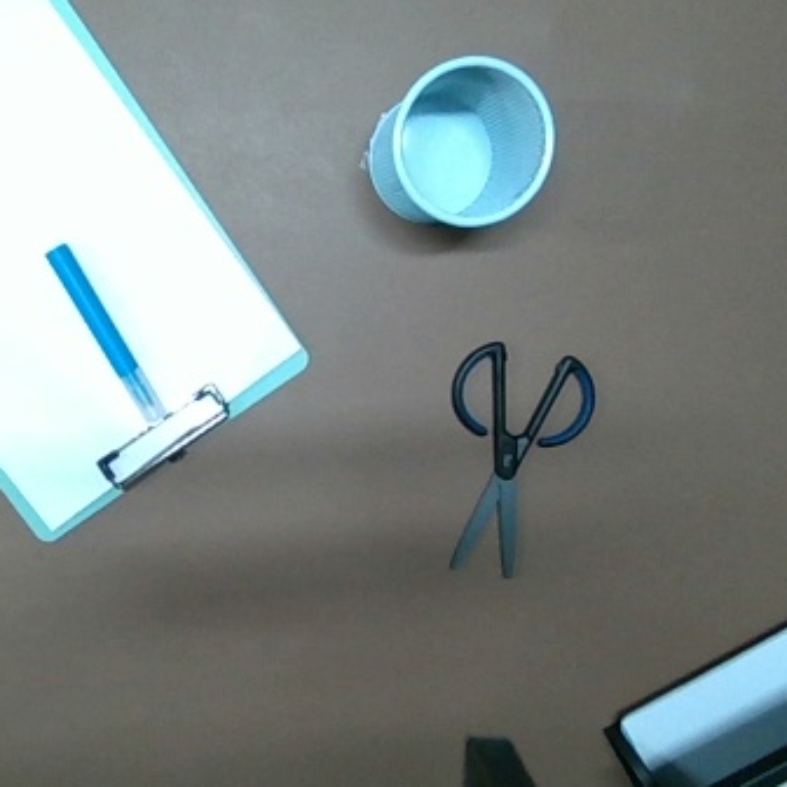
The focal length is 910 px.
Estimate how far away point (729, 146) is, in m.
0.594
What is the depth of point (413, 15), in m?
0.574
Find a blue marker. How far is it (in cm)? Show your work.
Location: (59, 256)
Opposite edges: (56, 250), (158, 421)
Span in the image = sqrt((158 - 56)**2 + (421 - 250)**2) = 199 px
Real span ~ 12.8 cm
Distance = focal length * real span / span in the image = 910 * 12.8 / 199 = 58.5 cm
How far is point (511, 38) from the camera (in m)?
0.578
